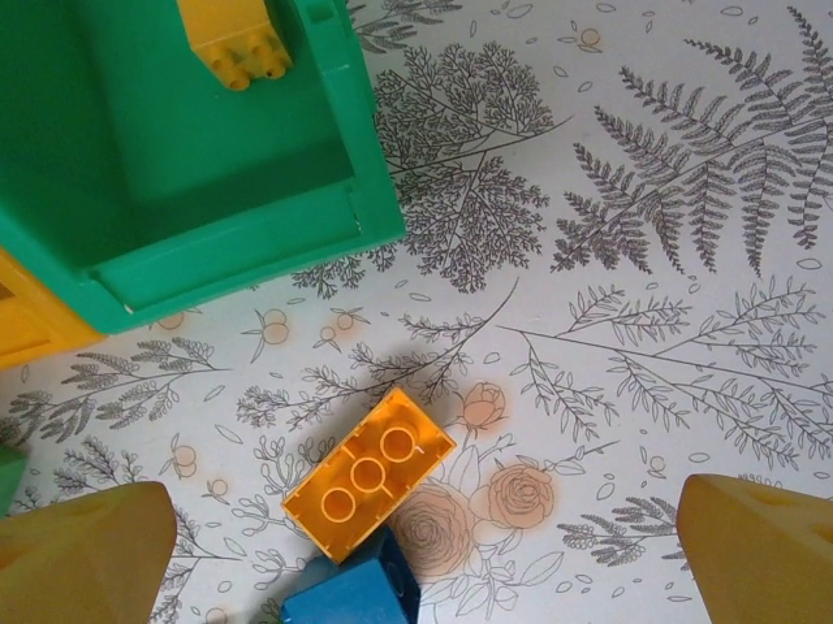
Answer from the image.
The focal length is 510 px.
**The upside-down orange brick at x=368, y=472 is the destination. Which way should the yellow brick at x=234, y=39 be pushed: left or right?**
right

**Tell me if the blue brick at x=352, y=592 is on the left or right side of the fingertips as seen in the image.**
left

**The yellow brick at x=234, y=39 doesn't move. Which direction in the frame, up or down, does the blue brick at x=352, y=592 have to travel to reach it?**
up

